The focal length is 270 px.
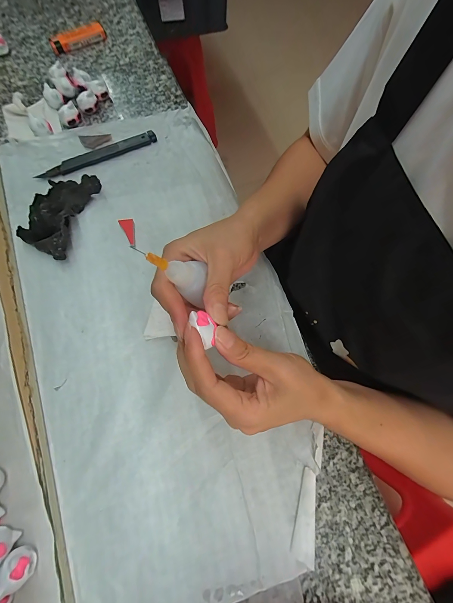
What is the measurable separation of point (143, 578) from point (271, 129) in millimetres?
2053

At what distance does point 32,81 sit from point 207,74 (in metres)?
0.953

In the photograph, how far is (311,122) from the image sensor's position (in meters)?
0.321

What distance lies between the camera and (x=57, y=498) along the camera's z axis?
0.764 ft

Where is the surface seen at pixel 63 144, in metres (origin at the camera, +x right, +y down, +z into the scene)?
(-0.205, -0.198, 0.344)

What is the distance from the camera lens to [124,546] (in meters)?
0.223

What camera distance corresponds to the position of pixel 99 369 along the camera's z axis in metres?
0.262

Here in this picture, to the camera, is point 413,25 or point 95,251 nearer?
point 413,25

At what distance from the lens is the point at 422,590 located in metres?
0.224

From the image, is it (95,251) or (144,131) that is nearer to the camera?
(95,251)

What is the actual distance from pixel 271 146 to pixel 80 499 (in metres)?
2.026

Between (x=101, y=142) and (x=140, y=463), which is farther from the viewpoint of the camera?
(x=101, y=142)

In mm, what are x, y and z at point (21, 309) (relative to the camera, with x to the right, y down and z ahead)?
(-202, 8, 269)

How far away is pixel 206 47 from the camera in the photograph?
1037mm

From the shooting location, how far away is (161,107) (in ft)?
1.227

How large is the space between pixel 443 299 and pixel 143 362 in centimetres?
24.7

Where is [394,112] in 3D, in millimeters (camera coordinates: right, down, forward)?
(110, -124, 179)

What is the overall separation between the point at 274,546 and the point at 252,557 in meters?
0.019

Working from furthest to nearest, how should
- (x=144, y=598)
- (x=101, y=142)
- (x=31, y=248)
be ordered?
(x=101, y=142) → (x=31, y=248) → (x=144, y=598)

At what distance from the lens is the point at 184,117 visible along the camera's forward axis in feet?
1.216

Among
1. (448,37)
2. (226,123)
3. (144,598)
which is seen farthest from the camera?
(226,123)

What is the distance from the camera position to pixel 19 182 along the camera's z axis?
1.081 ft

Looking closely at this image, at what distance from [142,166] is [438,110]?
29.6 centimetres
